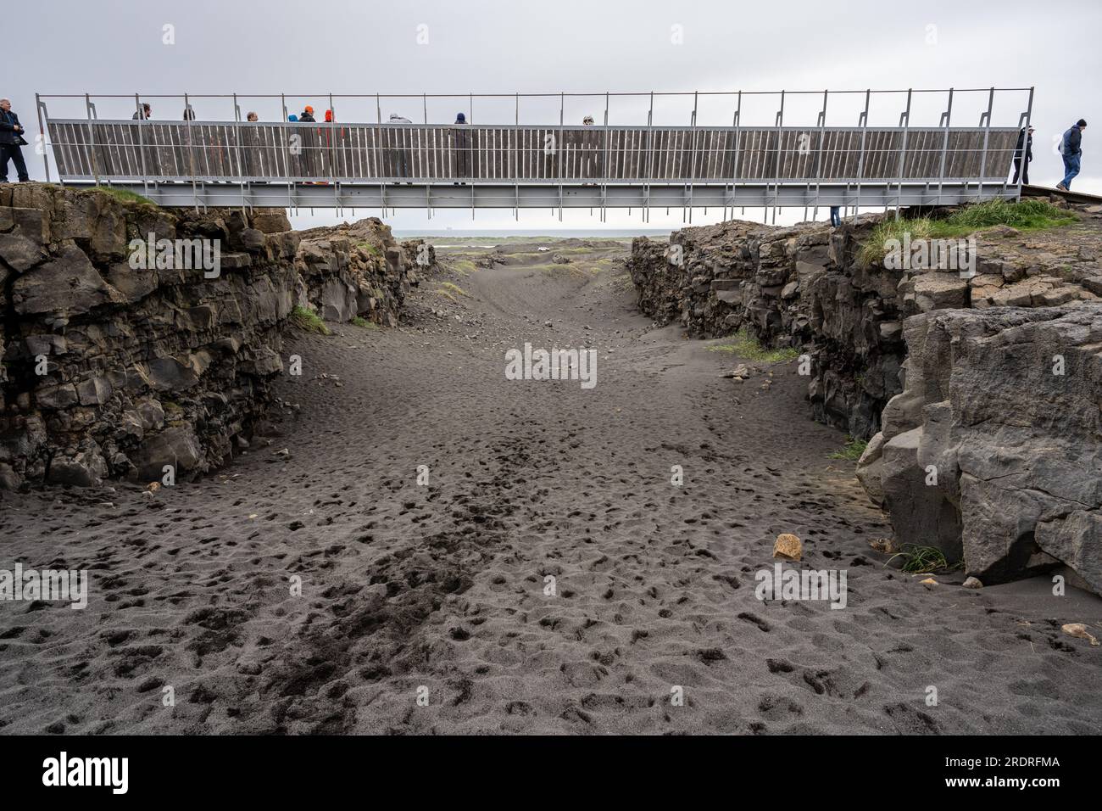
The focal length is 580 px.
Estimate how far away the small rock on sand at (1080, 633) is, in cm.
569.1
